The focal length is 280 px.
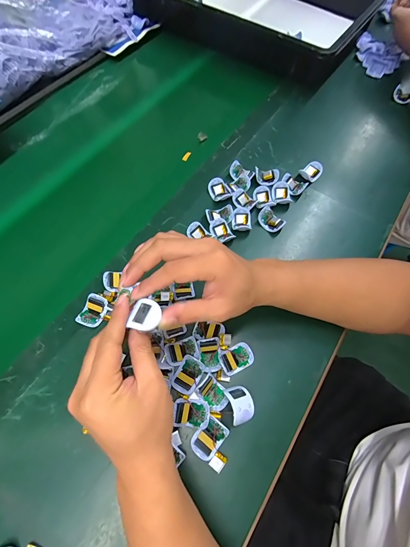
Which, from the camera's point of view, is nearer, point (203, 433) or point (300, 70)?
point (203, 433)

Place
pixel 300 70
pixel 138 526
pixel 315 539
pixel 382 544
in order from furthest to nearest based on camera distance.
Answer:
pixel 300 70 → pixel 315 539 → pixel 382 544 → pixel 138 526

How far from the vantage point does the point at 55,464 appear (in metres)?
0.316

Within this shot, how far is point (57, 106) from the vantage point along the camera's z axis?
2.157ft

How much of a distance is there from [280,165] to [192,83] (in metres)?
0.487

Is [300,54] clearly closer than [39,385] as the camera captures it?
No

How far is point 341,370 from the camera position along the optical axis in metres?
0.495

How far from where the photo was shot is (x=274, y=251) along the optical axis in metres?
0.443

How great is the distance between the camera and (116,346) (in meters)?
0.238

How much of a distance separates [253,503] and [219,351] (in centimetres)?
16.8

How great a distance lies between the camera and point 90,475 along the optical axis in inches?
12.36

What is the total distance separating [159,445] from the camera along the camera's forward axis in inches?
9.44

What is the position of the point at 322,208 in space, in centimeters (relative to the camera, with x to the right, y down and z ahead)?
(19.8, -11.0, 47.5)

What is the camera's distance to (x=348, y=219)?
18.58 inches

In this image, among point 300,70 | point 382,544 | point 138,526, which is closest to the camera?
point 138,526

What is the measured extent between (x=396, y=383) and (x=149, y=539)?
1259 millimetres

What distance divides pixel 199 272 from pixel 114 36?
73.2cm

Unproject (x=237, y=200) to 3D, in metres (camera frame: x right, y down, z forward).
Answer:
(0.054, -0.121, 0.471)

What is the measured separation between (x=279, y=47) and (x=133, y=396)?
0.697 metres

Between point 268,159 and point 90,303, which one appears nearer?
point 90,303

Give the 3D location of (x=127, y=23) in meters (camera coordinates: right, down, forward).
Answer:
(-0.190, -0.612, 0.691)

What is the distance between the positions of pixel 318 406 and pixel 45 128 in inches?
32.45

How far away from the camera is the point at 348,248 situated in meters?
0.454
